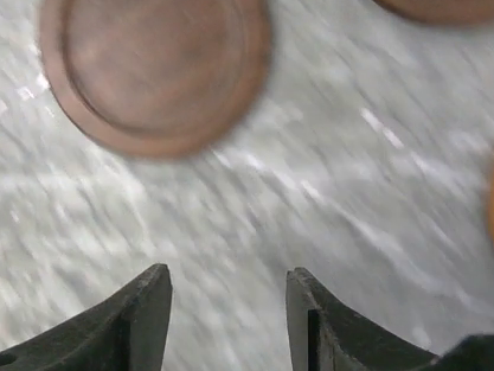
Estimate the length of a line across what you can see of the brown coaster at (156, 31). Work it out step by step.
Actual span ≈ 8.9 cm
Edges: (42, 47), (269, 47)
Span in the image = 269 − 42 = 227 px
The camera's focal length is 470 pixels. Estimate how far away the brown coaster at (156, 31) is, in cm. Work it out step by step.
Depth = focal length × actual span / span in the image = 470 × 8.9 / 227 = 18.4 cm
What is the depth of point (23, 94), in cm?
19.2
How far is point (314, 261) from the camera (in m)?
0.193
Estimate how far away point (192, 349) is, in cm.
21.1
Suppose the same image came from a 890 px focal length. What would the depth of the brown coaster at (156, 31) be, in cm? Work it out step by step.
Depth = focal length × actual span / span in the image = 890 × 8.9 / 227 = 34.9 cm
